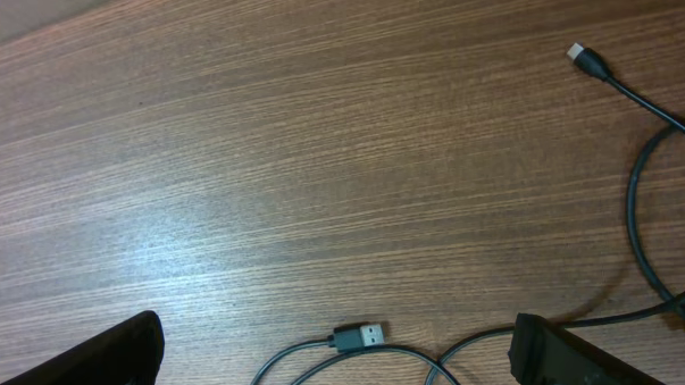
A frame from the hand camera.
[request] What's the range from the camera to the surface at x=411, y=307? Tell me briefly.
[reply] The surface at x=411, y=307 sits about 8.6 inches away.
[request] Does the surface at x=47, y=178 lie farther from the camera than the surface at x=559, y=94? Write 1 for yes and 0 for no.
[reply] 1
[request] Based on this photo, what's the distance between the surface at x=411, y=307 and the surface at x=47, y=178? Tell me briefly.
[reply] The distance is about 11.8 inches.
